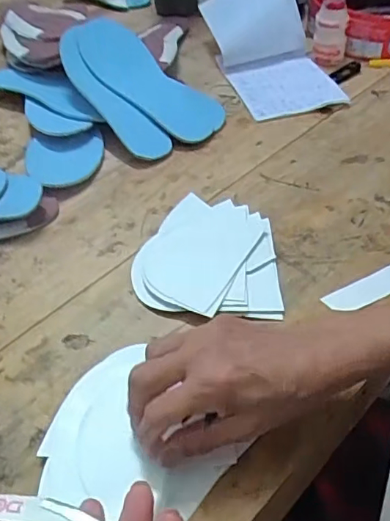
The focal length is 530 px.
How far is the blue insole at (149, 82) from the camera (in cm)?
65.7
